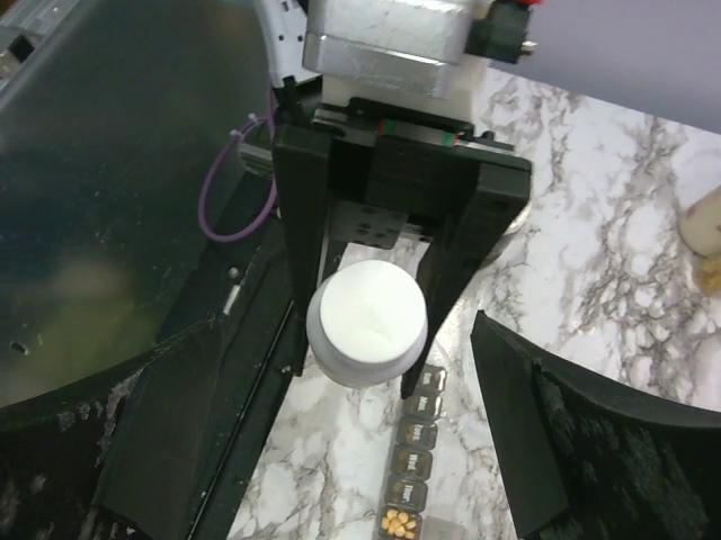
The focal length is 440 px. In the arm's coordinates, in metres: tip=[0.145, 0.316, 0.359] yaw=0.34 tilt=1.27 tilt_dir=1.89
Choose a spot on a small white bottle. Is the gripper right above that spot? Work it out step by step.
Small white bottle: at (366, 325)
Spot straight below the gripper: (345, 336)
Offset right in the picture ≈ 0.008 m
Offset up in the picture ≈ 0.005 m
Picture right, in the arm's axes = (cos(yaw), sin(yaw)) = (cos(0.34), sin(0.34)) = (0.943, 0.333)
Picture up, in the arm's axes = (-sin(yaw), cos(yaw)) = (-0.333, 0.943)
Move = offset right × picture right + offset up × picture up = 0.008 × (0.943, 0.333) + 0.005 × (-0.333, 0.943) = (0.006, 0.007) m
Goal = tip + move = (0.145, 0.316) + (0.006, 0.007) = (0.151, 0.323) m
Length of the move = √(0.006² + 0.007²) = 0.009 m
Lined up (within 0.02 m)? 0.009 < 0.02, so yes
